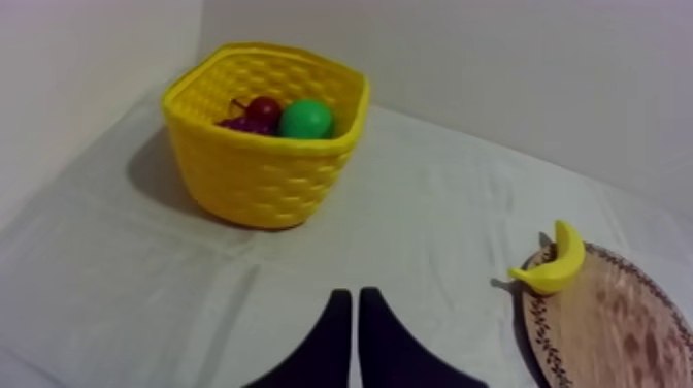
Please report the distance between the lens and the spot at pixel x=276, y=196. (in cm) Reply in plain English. Seen from the camera, the spot at pixel x=276, y=196 lies at a depth of 35.2 centimeters.
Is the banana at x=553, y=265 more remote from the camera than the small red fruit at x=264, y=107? nope
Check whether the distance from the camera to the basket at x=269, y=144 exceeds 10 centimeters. yep
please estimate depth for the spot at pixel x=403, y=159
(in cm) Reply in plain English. The range from the camera to the spot at pixel x=403, y=159 is 55.6 centimeters.
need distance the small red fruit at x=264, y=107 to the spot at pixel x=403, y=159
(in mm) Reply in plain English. The distance separating the small red fruit at x=264, y=107 and the spot at pixel x=403, y=159 is roughly 206 millimeters.
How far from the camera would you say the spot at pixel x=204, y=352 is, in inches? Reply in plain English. The depth of the spot at pixel x=204, y=352 is 11.0 inches.
